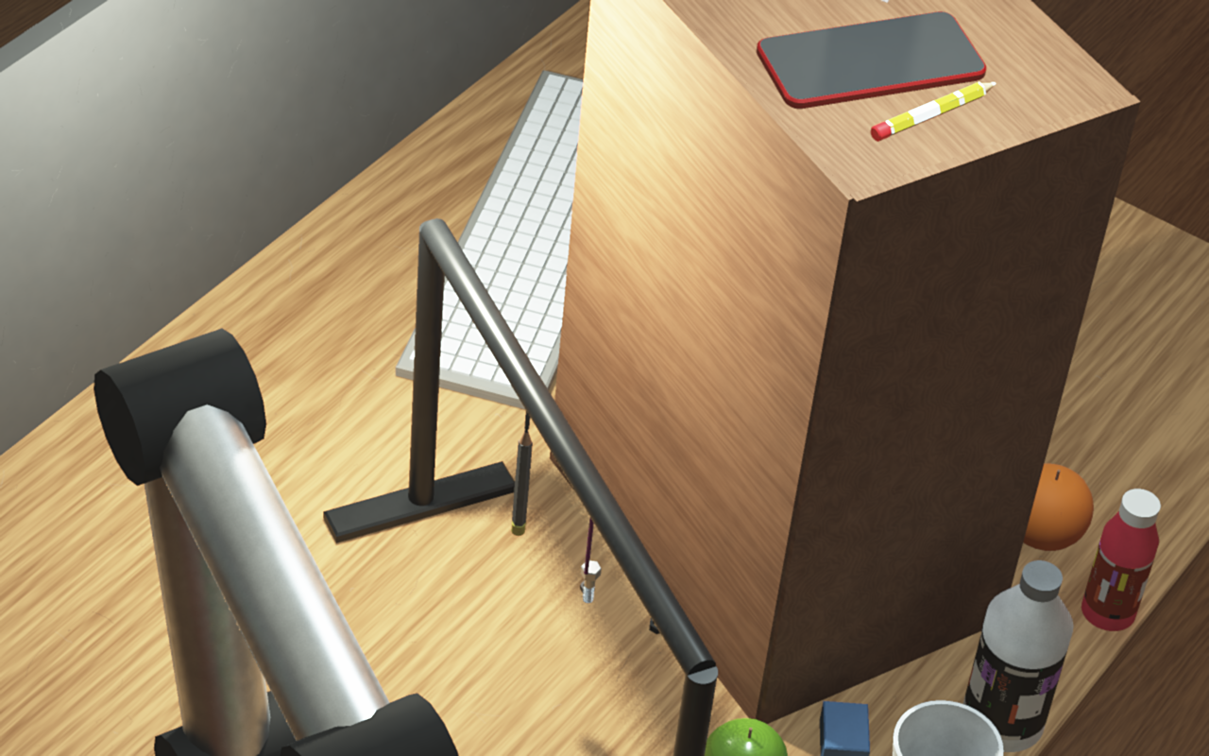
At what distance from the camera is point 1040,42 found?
78.64 inches

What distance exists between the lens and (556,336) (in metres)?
2.51

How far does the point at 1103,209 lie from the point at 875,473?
0.827 ft

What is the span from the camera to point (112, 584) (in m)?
2.30

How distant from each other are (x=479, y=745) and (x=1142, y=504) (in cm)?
55.2

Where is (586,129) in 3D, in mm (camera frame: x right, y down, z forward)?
(-14, -186, 2169)

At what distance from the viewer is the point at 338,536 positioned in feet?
7.67

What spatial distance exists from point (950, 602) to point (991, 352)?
0.938 feet

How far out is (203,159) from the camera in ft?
7.99

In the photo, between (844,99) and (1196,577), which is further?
(1196,577)

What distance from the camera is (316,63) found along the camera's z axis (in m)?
2.52

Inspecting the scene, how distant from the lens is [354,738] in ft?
5.60

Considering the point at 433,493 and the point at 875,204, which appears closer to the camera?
the point at 875,204

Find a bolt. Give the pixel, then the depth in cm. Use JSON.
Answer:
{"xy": [590, 580], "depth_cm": 204.8}

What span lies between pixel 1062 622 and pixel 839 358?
333mm

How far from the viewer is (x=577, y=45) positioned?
9.289 ft

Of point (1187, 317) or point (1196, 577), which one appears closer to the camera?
point (1187, 317)

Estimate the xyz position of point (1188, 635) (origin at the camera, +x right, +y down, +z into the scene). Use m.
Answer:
(0.721, 0.318, 3.561)

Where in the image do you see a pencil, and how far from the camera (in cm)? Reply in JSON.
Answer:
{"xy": [521, 484], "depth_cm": 211.8}
